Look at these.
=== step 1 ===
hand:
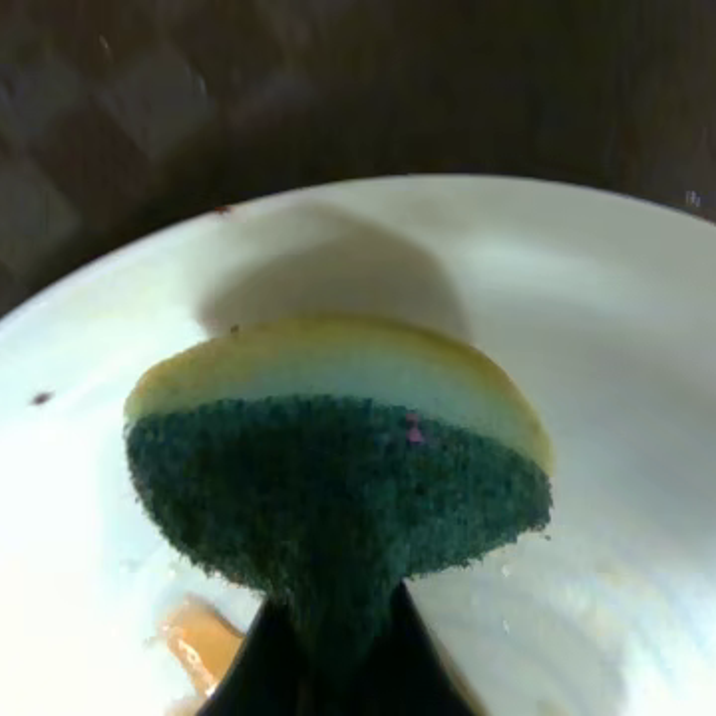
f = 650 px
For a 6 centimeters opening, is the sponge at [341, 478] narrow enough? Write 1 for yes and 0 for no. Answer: 1
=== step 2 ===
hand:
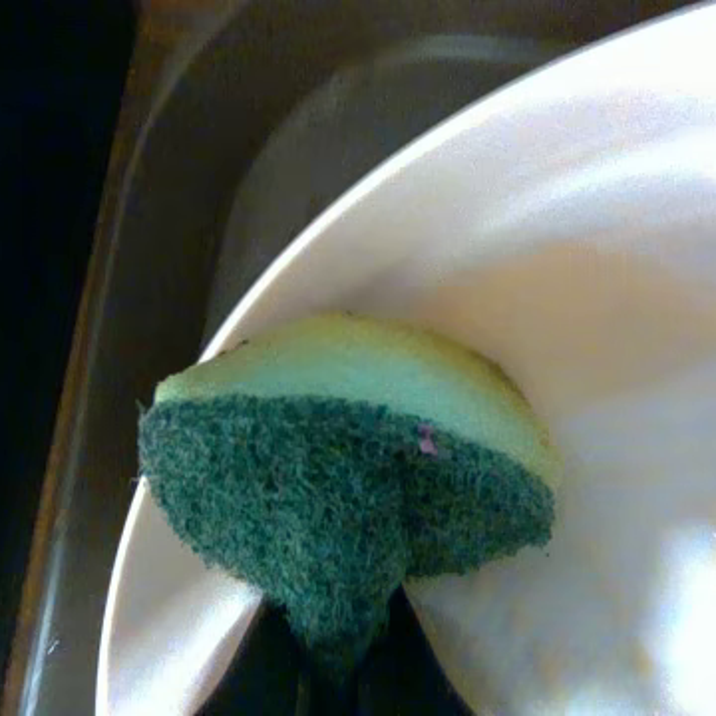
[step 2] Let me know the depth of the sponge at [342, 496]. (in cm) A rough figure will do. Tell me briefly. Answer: Close to 8 centimeters.
